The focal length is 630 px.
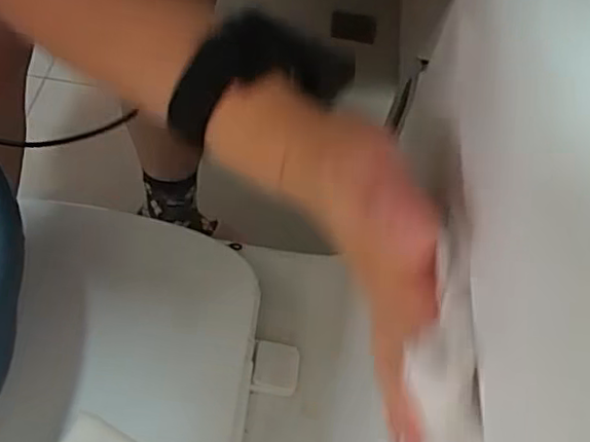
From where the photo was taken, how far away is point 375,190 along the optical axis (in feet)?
0.76

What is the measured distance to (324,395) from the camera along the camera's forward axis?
0.49 m

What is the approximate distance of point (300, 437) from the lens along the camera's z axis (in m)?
0.47

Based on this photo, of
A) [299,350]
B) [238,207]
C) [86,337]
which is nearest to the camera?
[86,337]

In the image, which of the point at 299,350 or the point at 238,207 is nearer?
the point at 299,350

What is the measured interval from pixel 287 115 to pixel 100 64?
118 mm

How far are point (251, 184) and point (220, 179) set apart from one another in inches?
1.98

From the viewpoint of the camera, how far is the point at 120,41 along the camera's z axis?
1.119ft

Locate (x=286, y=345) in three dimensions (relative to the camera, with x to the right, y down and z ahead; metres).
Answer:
(-0.010, 0.100, 0.509)

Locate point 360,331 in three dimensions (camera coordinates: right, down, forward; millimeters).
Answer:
(48, 85, 498)

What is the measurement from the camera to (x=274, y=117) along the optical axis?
0.964 ft

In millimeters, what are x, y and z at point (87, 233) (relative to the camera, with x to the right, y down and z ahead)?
(-171, 10, 497)

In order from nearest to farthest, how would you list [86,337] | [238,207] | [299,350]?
1. [86,337]
2. [299,350]
3. [238,207]

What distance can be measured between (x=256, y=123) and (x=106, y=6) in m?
0.12

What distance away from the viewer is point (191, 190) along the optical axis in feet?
2.95

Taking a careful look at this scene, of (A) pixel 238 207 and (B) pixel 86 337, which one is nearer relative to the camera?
(B) pixel 86 337

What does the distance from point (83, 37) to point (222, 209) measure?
2.136 ft

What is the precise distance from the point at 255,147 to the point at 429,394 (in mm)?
134

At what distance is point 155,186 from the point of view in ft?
2.92

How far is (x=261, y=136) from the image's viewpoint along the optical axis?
293mm

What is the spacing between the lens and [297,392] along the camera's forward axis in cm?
49.1

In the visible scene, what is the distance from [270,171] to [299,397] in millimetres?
251
